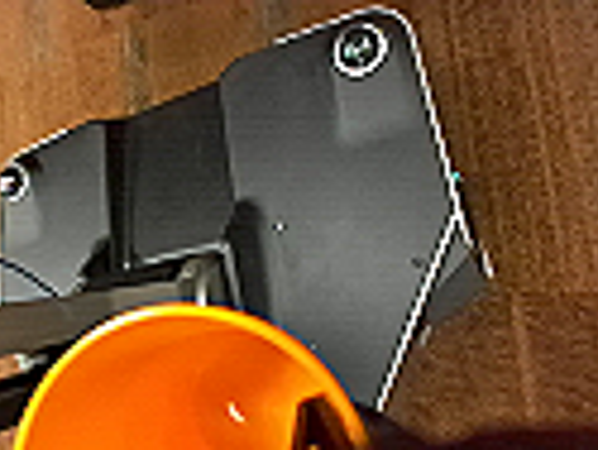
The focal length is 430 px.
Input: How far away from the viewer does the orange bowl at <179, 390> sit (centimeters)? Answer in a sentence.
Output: The orange bowl at <179, 390> lies at roughly 16.2 cm from the camera.
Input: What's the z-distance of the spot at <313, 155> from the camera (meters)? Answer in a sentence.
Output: Seen from the camera, the spot at <313, 155> lies at a depth of 0.463 m.
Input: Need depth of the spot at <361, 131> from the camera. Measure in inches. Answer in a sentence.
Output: In camera coordinates, the spot at <361, 131> has a depth of 17.7 in.
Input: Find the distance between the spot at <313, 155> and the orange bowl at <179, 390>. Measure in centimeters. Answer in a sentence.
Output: The straight-line distance between the spot at <313, 155> and the orange bowl at <179, 390> is 33.6 cm.
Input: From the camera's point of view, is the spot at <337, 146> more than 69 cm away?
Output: No
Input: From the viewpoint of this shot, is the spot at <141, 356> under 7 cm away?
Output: No
